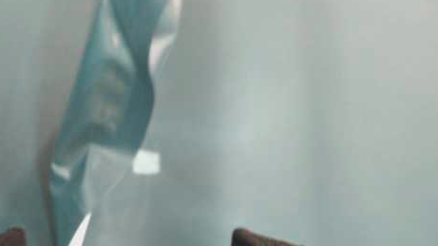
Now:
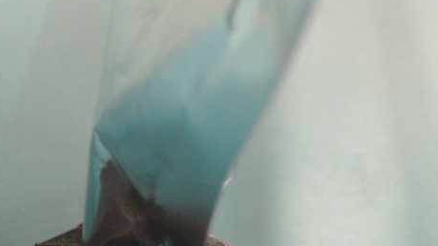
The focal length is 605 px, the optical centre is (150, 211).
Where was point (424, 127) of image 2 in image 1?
[337, 58]
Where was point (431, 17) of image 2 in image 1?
out of view
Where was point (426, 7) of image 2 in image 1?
out of view
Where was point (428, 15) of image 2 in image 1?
out of view
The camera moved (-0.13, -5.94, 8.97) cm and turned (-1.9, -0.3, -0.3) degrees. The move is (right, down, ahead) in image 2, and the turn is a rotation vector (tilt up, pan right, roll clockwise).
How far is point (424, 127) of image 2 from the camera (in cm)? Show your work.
Same point in image 1: (337, 58)
Lens distortion: small
With the camera's turn undone = (337, 58) rotated by (1.9, 0.3, 0.3) degrees = (343, 37)
Parallax in y = 37 − 127 = -90 px
Pixels from centre = 37 − 211 = -174 px
Depth = (focal length × move down − pixels from centre × move ahead) / parallax = (605 × (-5.94) − (-174) × 8.97) / (-90) = (-3593.7 − (-1560.78)) / (-90) = -2032.92 / (-90) = 22.6 cm
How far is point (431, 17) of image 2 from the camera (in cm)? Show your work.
Same point in image 1: out of view, so can't triangulate
Depth ≈ 25.6 cm
